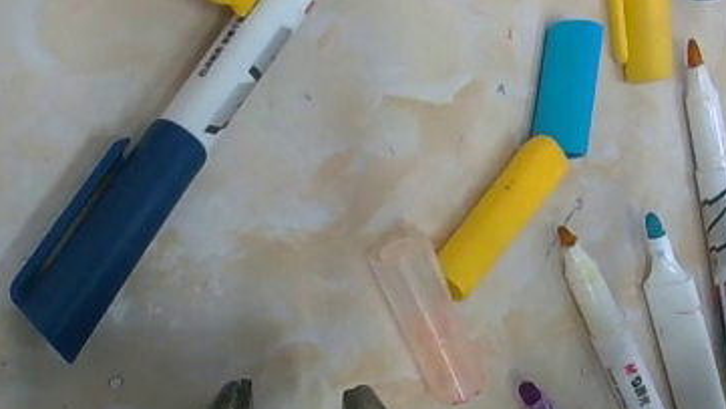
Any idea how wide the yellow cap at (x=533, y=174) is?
0.4in
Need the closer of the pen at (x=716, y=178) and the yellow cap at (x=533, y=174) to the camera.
the yellow cap
